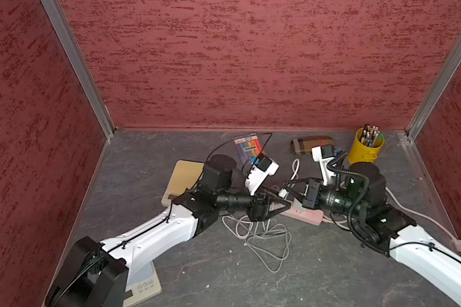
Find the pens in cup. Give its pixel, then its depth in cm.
(371, 135), 99.5 cm
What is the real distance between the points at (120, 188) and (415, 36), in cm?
105.2
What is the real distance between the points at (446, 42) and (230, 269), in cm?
95.8
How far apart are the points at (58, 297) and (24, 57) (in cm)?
63.7
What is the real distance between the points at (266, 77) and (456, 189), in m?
0.716
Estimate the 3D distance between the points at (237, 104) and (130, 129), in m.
0.459
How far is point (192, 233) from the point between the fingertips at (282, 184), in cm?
25.2
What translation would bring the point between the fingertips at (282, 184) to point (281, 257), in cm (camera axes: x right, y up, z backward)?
1.3, -22.0, -14.2
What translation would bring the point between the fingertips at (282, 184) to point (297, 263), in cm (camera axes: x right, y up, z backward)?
5.8, -23.8, -14.4
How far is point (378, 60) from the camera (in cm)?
102.5
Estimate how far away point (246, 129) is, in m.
1.244
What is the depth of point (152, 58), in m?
1.022
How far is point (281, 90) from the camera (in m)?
1.120
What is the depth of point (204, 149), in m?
1.176
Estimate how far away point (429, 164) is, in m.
1.176
